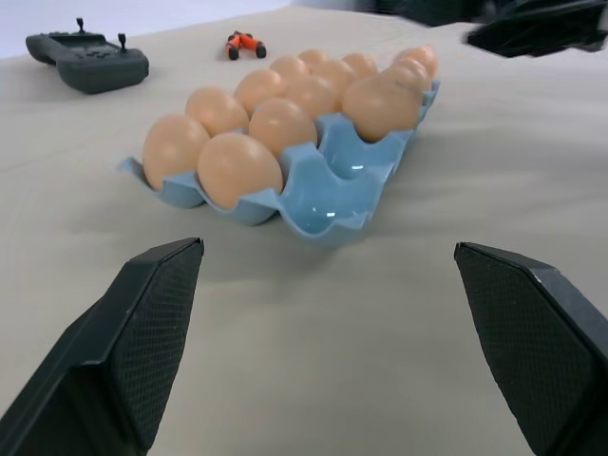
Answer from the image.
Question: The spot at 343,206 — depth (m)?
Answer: 0.204

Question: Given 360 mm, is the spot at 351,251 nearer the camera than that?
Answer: Yes.

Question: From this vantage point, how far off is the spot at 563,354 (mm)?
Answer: 62

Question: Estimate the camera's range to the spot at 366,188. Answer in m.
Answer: 0.199

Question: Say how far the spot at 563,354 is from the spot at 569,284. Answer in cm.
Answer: 1.5

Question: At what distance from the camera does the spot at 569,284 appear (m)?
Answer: 0.070

